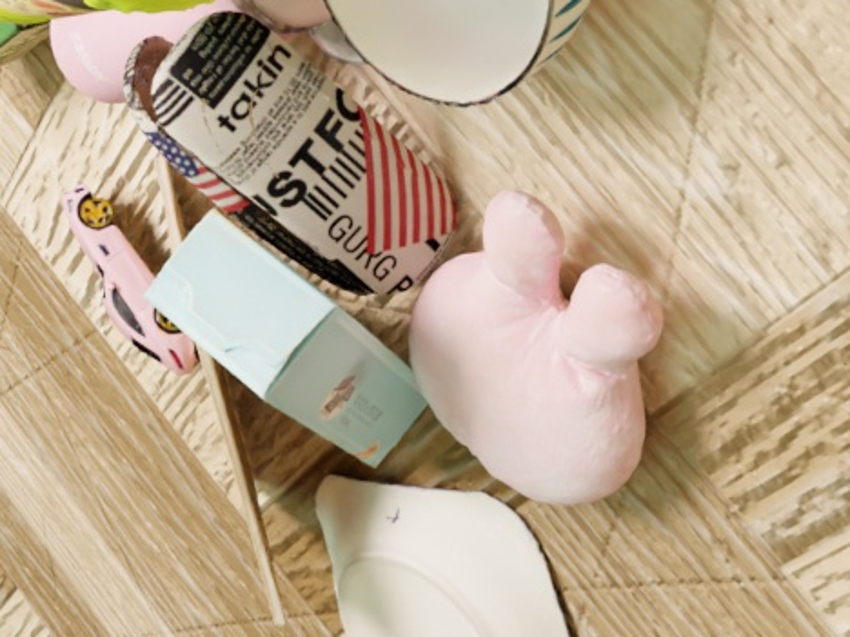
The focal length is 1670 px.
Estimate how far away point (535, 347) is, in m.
0.681
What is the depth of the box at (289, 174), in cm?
73.8
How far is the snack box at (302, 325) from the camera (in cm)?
75.4
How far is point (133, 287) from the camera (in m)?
0.904
